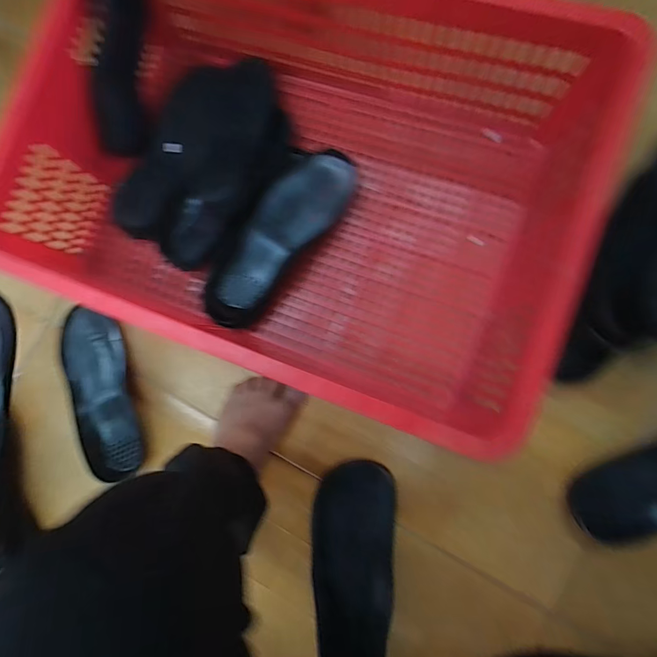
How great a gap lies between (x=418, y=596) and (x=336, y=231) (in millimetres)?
493

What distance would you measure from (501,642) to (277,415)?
39.0cm

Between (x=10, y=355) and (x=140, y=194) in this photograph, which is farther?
(x=140, y=194)

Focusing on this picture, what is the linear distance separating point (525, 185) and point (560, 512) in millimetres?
413

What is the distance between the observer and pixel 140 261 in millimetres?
562

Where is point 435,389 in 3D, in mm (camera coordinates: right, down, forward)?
(136, 78, 518)

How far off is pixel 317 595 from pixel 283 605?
0.05m

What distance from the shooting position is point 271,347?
1.762 ft

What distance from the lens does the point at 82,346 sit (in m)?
0.56

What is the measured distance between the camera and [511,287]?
49.7 centimetres

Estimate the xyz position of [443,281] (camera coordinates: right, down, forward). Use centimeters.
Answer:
(14.9, -6.3, 52.4)

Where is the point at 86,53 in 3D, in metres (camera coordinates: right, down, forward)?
(-0.293, -0.334, 0.444)

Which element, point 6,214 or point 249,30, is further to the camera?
point 249,30

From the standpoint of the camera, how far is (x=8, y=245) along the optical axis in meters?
0.48

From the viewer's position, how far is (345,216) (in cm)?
54.1

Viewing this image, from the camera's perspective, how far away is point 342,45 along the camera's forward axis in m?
0.48

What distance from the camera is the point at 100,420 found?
554 millimetres

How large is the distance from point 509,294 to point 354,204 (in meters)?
0.23

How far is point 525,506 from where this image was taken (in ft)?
1.68

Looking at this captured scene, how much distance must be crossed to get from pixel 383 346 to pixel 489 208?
0.23m
